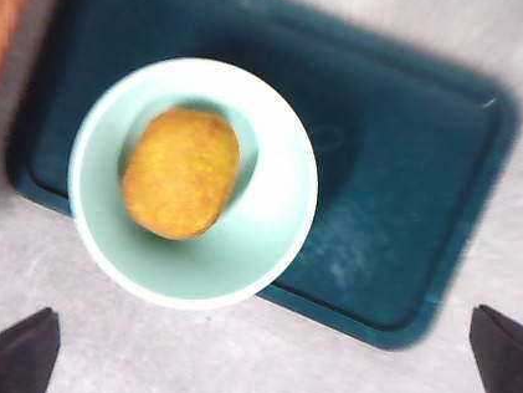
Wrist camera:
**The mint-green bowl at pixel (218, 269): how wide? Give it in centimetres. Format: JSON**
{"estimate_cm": 12.2}

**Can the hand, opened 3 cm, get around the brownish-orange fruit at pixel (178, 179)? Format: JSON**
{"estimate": false}

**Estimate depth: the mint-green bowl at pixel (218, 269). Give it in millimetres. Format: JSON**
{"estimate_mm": 294}

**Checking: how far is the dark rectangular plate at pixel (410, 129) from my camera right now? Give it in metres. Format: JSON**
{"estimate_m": 0.316}

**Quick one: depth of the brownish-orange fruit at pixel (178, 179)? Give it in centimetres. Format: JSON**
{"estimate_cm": 28.0}

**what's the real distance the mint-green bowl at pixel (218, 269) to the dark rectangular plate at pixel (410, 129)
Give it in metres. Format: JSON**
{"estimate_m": 0.133}

